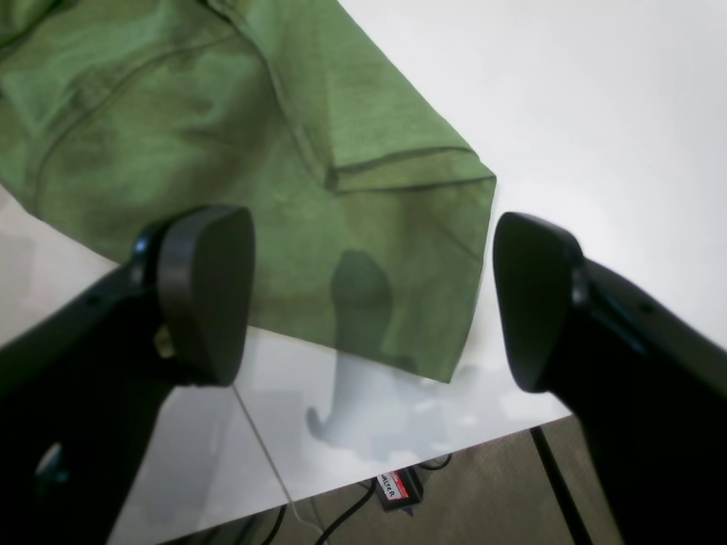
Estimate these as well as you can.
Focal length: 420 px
- Depth estimate for the spot at column 32, row 146, please.
- Around 176 millimeters
- how far away is the spot at column 190, row 457 from the camera in this shot
- Around 223 millimeters
- Camera-to-spot at column 169, row 108 range?
- Around 178 millimeters
- How far is the spot at column 543, row 332 from me, looking through this camera?
- Around 81 millimeters
- What's the depth to the spot at column 335, row 24?
- Around 172 millimeters
